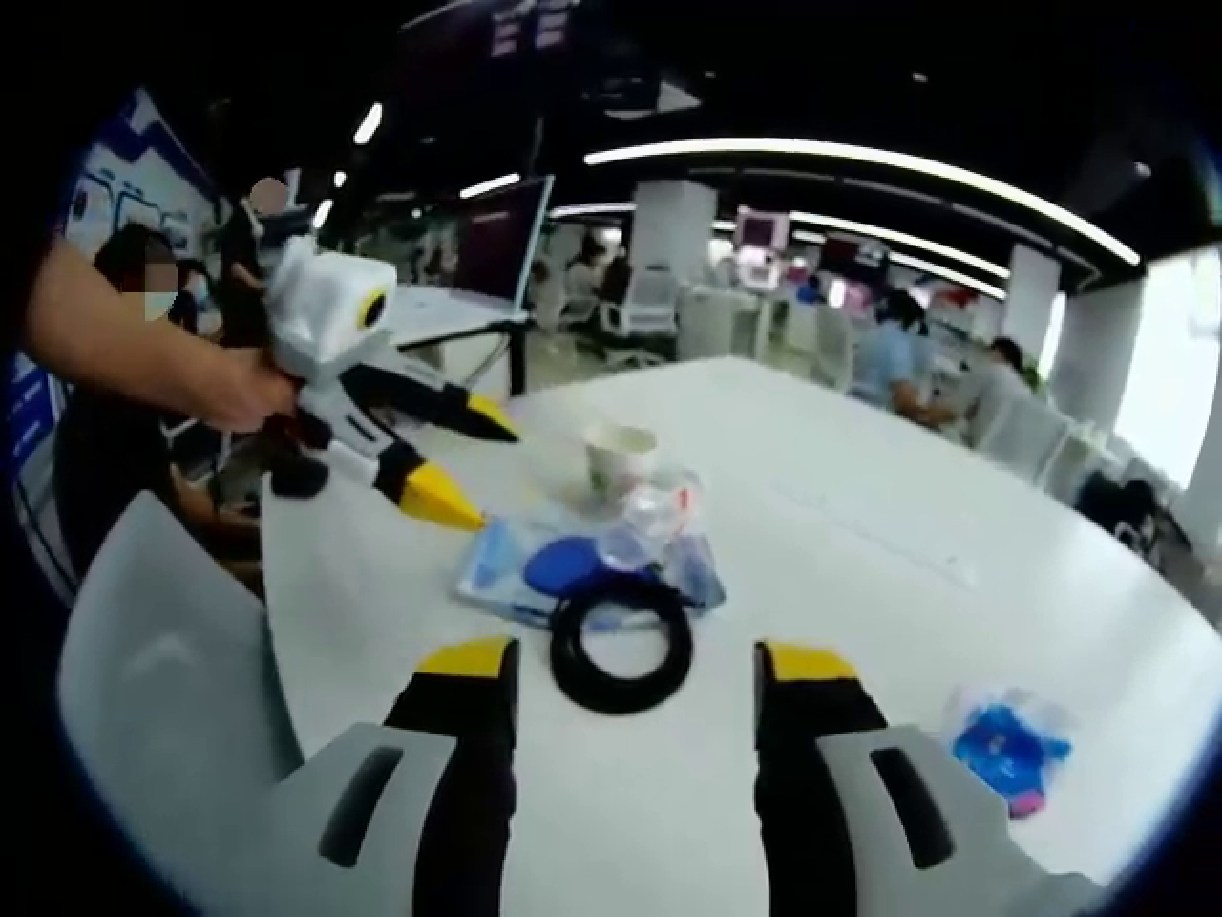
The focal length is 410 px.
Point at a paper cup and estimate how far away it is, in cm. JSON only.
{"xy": [634, 459], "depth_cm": 37.8}
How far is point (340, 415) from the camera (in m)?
0.184
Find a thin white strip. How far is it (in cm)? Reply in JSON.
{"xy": [722, 144], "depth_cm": 330.6}
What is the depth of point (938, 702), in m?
0.218
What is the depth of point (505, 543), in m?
0.349
